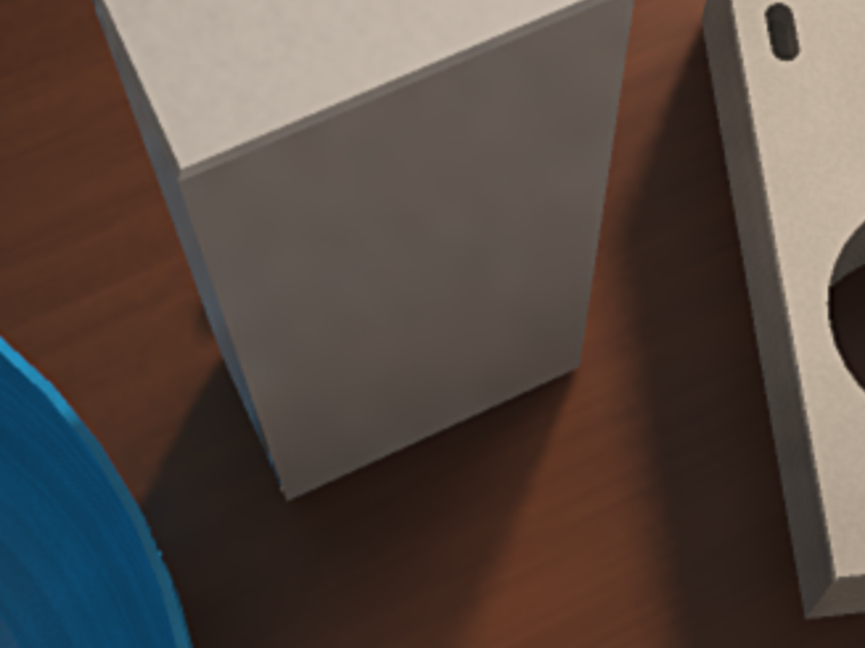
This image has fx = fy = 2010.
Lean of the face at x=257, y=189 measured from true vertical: 0°
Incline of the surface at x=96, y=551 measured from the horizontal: 57°
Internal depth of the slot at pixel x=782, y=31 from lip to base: 0.7 centimetres
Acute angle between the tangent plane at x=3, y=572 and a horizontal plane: 37°
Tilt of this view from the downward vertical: 19°
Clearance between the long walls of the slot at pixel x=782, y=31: 0.5 centimetres
